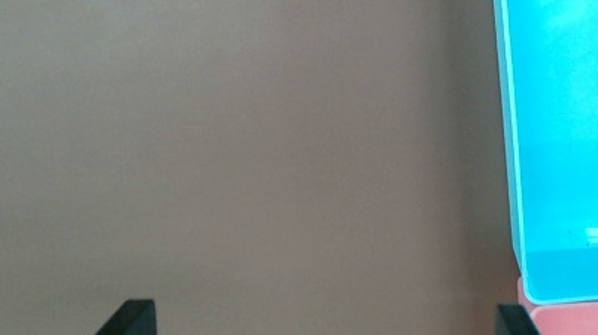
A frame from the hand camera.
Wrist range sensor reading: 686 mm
Is the blue bin seen at (510, 121) rightward of where the gripper currently is? (Y/N)
Answer: Y.
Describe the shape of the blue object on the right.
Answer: It is a straight-sided, box-like open container with rounded corners.
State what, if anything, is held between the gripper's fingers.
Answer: Nothing is held between the gripper's fingers.
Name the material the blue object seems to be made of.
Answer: Smooth plastic
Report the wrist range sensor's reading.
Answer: 686 mm
